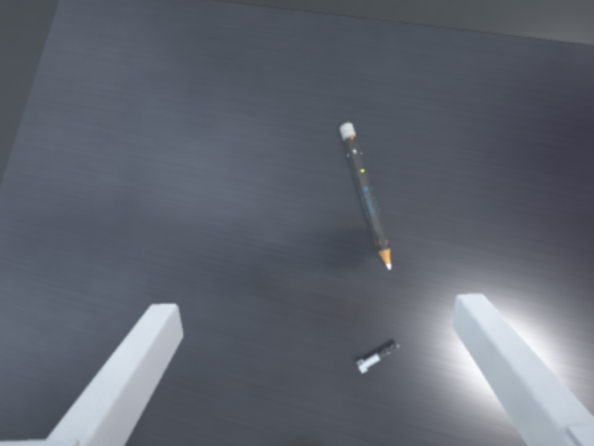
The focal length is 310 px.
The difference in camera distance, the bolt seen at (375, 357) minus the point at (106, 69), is -42 millimeters.
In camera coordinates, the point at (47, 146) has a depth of 239 millimeters.
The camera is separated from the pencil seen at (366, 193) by 194 millimeters.
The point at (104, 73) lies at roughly 235 millimeters from the camera.
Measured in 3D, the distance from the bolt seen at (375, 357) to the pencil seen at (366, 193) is 99 millimeters.
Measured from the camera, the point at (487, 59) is 194 millimeters away.
